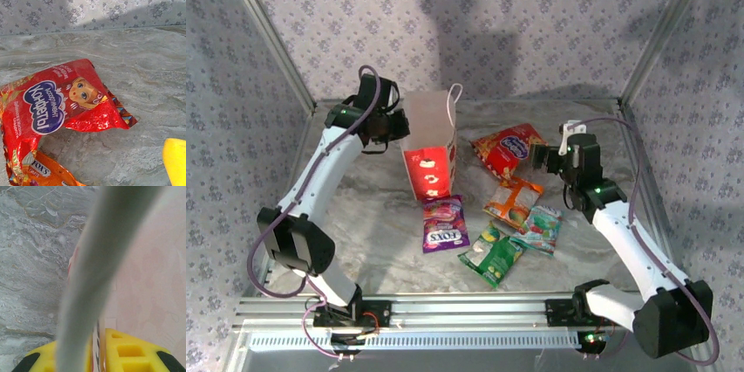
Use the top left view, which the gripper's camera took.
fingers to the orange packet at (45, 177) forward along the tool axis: 12 cm
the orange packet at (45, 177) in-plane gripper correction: left 4 cm / down 18 cm
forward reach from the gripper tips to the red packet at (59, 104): 16 cm
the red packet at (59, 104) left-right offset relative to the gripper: left 2 cm
